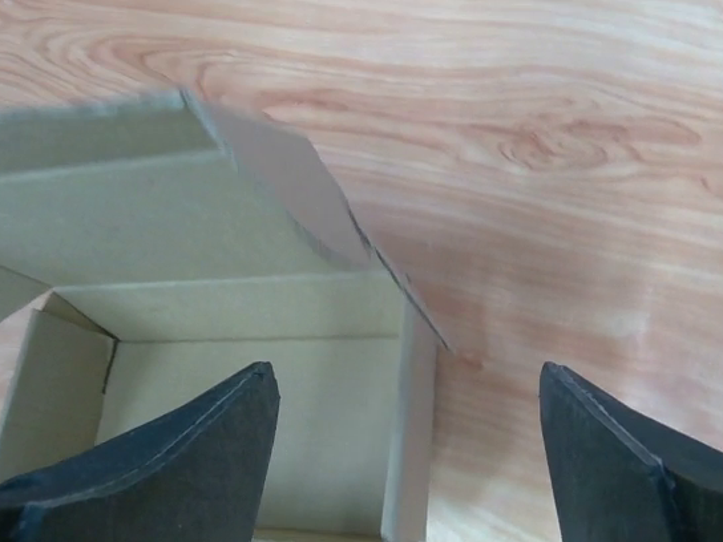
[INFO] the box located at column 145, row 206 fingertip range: 8.9 cm.
